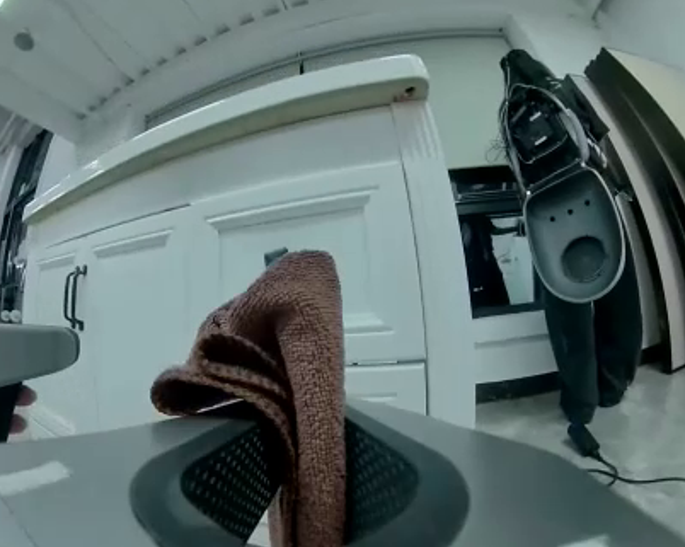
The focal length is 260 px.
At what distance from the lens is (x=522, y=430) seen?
85.0cm

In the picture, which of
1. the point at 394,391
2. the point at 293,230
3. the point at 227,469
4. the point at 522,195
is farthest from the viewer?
the point at 522,195

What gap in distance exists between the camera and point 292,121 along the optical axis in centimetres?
32.1

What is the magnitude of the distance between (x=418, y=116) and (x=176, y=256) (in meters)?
0.378

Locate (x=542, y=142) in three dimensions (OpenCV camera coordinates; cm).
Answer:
(80.0, -50.7, 82.2)

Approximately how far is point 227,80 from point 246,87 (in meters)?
0.280

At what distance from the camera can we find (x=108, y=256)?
1.140 ft

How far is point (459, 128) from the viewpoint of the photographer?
5.045 ft

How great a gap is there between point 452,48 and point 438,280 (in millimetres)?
2398

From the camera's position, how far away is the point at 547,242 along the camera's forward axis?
80.3 centimetres

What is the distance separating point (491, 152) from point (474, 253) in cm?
68.7

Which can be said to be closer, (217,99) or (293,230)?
(293,230)

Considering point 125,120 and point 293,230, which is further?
point 125,120

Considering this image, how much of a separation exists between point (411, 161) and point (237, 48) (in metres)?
2.501

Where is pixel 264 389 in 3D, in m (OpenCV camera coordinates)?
(-0.024, 0.036, 0.073)

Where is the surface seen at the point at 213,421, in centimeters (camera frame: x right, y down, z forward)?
(-4.1, 4.9, 7.1)

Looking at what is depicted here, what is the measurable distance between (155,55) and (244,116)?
2.910 metres

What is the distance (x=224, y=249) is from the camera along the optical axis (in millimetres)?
309

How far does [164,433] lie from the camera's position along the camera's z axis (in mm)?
58

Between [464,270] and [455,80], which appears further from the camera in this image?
[455,80]

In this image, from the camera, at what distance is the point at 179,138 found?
315 millimetres

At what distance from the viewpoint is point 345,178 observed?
28.9cm

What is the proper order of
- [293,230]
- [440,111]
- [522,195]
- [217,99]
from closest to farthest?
1. [293,230]
2. [522,195]
3. [440,111]
4. [217,99]
